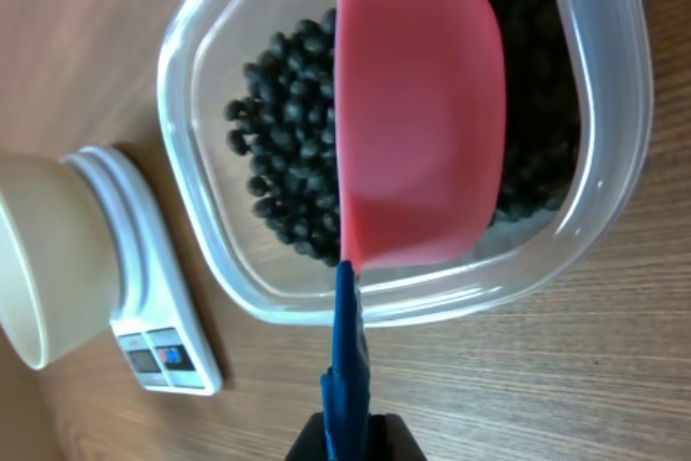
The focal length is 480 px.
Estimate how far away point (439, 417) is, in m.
0.235
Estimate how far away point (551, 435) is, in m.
0.195
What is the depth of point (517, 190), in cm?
13.7
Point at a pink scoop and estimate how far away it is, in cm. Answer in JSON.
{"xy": [420, 103], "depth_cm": 11.2}
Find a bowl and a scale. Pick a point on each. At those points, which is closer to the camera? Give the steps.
Bowl: pixel (278, 283), depth ≈ 18.5 cm
Scale: pixel (164, 346), depth ≈ 39.1 cm
Compare the depths: 18.5 < 39.1
Answer: bowl
